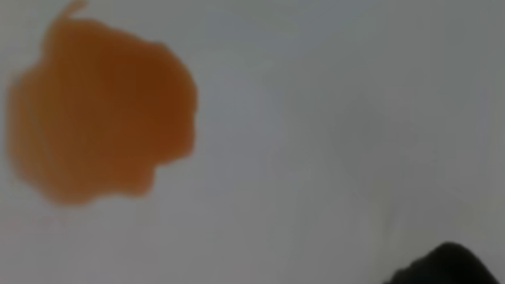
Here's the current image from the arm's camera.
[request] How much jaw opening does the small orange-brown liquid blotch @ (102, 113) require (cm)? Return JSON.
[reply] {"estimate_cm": 4.9}
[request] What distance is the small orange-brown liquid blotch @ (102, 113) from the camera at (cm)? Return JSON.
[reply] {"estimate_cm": 24.9}
